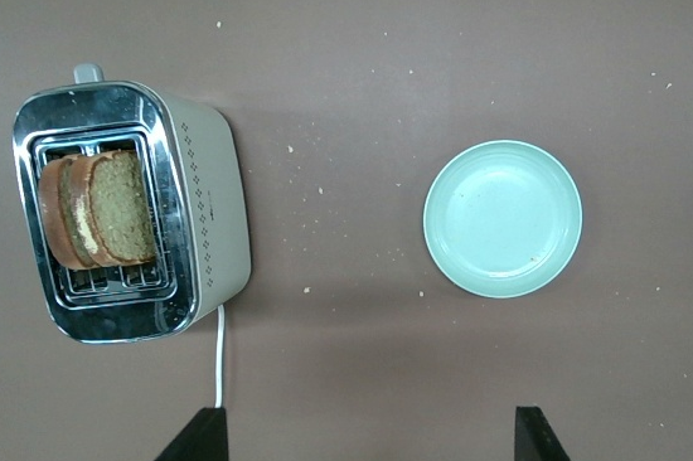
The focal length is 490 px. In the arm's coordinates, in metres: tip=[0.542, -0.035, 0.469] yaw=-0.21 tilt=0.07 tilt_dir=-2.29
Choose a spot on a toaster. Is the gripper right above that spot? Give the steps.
Toaster: pixel (182, 144)
Spot straight below the gripper: (408, 226)
Error right in the image ≈ -0.210 m
Error up in the image ≈ 0.104 m
Image right, in the arm's axes = (cos(yaw), sin(yaw)) = (cos(-0.21), sin(-0.21)) = (0.978, -0.208)
Image up, in the arm's axes = (-sin(yaw), cos(yaw)) = (0.208, 0.978)
Move = error right × image right + error up × image up = -0.210 × (0.978, -0.208) + 0.104 × (0.208, 0.978) = (-0.184, 0.145) m
New position = tip + move = (0.542, -0.035) + (-0.184, 0.145) = (0.358, 0.110) m
Distance to move = √((-0.184)² + 0.145²) = 0.234 m
Lined up (within 0.02 m)? 0.234 ≥ 0.02, so no
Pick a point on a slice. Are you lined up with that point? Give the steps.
Slice: pixel (106, 189)
Spot straight below the gripper: (408, 226)
Error right in the image ≈ -0.260 m
Error up in the image ≈ 0.065 m
Image right, in the arm's axes = (cos(yaw), sin(yaw)) = (cos(-0.21), sin(-0.21)) = (0.978, -0.208)
Image up, in the arm's axes = (-sin(yaw), cos(yaw)) = (0.208, 0.978)
Move = error right × image right + error up × image up = -0.260 × (0.978, -0.208) + 0.065 × (0.208, 0.978) = (-0.241, 0.118) m
New position = tip + move = (0.542, -0.035) + (-0.241, 0.118) = (0.301, 0.083) m
Distance to move = √((-0.241)² + 0.118²) = 0.268 m
Lined up (within 0.02 m)? 0.268 ≥ 0.02, so no
